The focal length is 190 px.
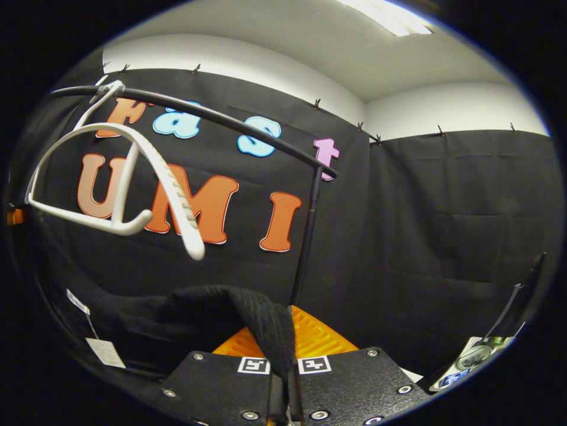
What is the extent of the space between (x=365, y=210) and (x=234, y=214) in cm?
86.8

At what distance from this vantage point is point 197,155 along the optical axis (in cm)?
78.3

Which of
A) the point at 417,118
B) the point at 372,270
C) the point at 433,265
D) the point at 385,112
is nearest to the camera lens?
the point at 433,265

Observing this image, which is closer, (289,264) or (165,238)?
(165,238)

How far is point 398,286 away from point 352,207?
0.625m

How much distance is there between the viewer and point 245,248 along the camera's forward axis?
0.884 meters

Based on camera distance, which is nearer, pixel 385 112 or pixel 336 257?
pixel 336 257

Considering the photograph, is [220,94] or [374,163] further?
[374,163]

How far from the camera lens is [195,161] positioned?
782mm

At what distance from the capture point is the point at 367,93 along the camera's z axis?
6.071 feet

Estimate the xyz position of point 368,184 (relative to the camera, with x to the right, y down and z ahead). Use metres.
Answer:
(0.608, -0.229, 1.237)

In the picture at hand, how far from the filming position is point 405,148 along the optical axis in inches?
40.97

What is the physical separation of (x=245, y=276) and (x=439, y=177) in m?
1.256

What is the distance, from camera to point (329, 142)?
3.605 feet

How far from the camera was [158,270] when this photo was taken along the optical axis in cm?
72.6

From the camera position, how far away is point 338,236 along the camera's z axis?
109.6 centimetres

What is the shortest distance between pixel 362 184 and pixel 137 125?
1.406m

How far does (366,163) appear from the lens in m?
1.241

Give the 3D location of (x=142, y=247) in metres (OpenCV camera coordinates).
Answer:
(-0.667, 0.181, 0.698)

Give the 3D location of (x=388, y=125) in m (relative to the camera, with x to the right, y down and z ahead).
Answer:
(1.176, -1.108, 1.659)

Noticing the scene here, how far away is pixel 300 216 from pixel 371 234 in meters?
0.508

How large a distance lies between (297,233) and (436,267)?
0.811 metres

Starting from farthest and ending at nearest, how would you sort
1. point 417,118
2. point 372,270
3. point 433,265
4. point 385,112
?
point 385,112 > point 417,118 > point 372,270 > point 433,265
